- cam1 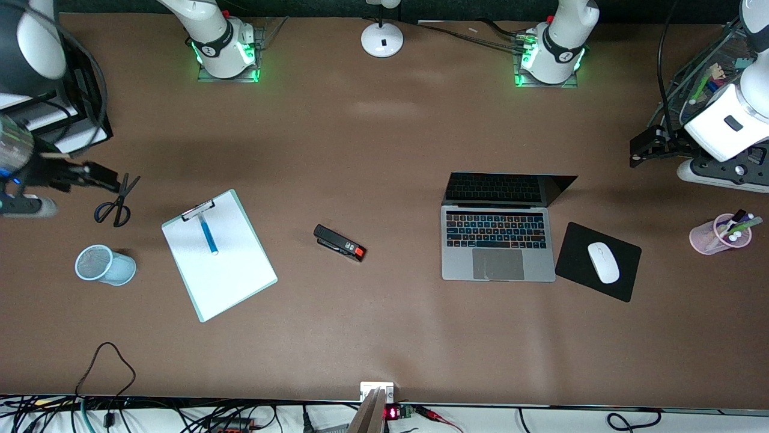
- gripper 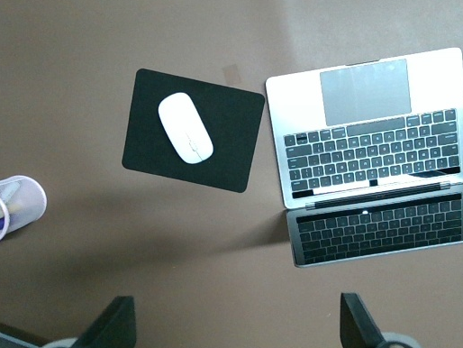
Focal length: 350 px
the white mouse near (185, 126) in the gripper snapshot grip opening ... 0.057m
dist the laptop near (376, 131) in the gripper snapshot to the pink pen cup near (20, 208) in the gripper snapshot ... 0.561m
